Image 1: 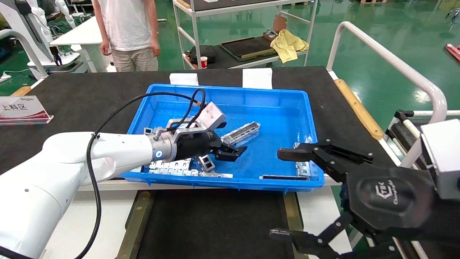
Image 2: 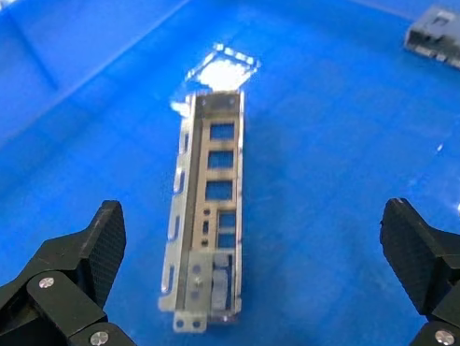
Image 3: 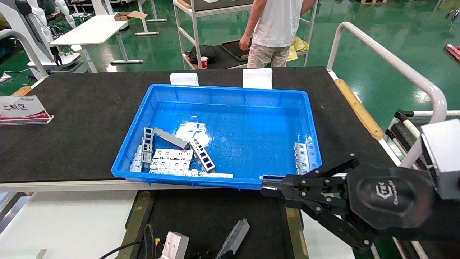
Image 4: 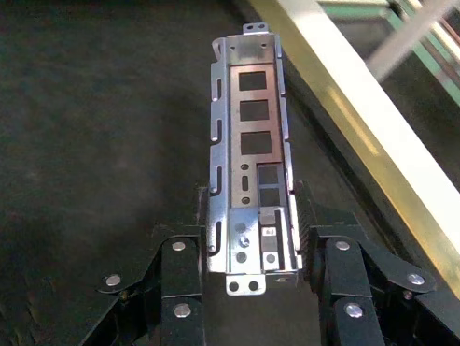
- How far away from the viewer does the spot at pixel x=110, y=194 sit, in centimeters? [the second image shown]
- About 23.2 cm from the camera.
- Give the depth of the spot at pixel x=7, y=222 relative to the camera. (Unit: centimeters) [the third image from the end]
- I'd estimate 22.9 cm.
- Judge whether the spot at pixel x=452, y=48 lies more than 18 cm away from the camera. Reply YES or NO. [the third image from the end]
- YES
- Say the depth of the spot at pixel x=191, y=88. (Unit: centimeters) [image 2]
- 27.0 cm, roughly.
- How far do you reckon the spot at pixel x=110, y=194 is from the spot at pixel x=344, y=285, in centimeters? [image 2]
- About 13.6 cm.
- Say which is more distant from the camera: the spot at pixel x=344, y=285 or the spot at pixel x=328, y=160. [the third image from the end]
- The spot at pixel x=328, y=160 is the more distant one.
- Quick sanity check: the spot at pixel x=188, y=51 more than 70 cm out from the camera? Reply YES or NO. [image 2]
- NO
